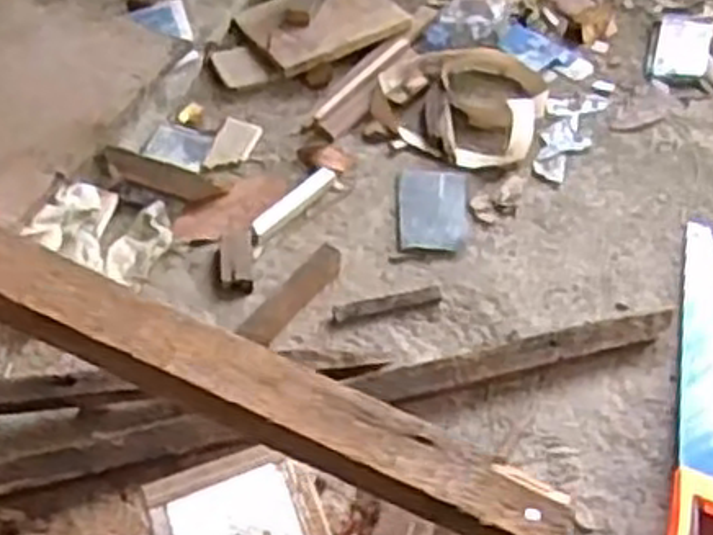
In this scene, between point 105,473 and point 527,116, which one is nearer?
point 105,473

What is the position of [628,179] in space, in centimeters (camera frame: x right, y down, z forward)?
(29.8, -9.6, 113.1)

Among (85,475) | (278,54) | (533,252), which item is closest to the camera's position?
(85,475)

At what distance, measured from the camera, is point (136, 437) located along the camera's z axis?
92.9 centimetres

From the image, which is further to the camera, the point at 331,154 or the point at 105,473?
the point at 331,154

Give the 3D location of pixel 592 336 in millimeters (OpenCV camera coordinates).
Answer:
(220, 64, 973)

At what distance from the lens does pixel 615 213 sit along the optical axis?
110.1cm

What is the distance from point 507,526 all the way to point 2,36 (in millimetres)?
976

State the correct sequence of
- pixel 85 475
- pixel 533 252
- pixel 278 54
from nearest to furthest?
pixel 85 475 < pixel 533 252 < pixel 278 54

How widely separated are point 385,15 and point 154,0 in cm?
27.4

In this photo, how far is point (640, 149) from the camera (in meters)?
1.158

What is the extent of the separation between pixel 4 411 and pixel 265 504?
0.287 meters

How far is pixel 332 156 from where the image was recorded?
3.789 ft

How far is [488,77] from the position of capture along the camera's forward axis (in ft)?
3.982

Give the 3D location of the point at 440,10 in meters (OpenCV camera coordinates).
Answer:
(0.103, -0.314, 1.266)

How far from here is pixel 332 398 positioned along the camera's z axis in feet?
1.392

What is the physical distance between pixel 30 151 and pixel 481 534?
0.782m

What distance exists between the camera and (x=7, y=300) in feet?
1.405

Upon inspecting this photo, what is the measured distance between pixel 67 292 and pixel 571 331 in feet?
2.074

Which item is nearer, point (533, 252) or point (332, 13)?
point (533, 252)

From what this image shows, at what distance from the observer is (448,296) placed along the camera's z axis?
103.7cm

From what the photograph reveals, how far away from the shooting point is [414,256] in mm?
1071

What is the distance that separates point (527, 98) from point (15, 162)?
21.25 inches
